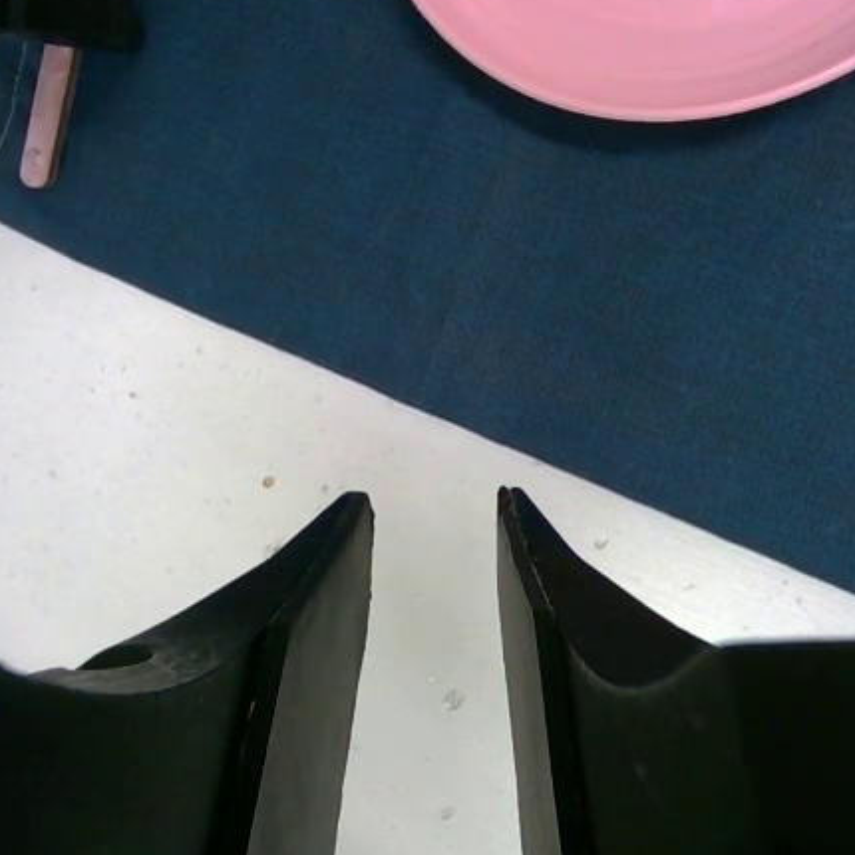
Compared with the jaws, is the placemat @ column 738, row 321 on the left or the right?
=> right
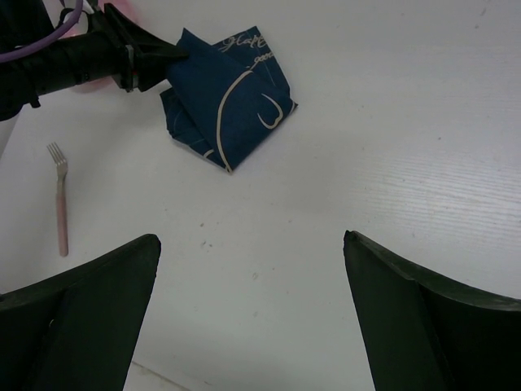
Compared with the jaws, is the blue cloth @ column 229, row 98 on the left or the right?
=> left
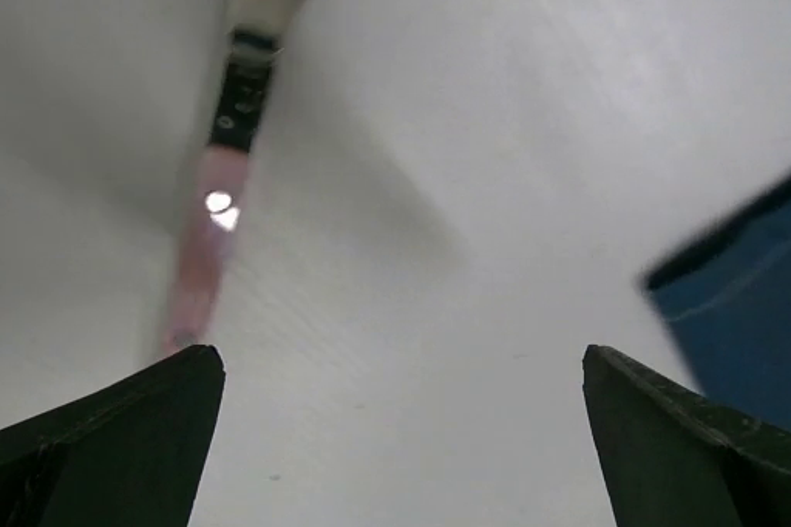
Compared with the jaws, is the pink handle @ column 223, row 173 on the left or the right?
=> left
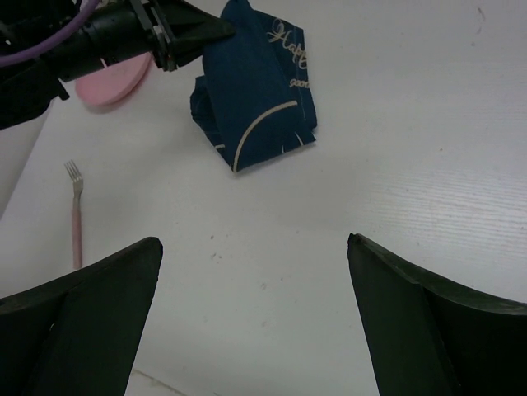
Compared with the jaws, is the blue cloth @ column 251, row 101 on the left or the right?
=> left
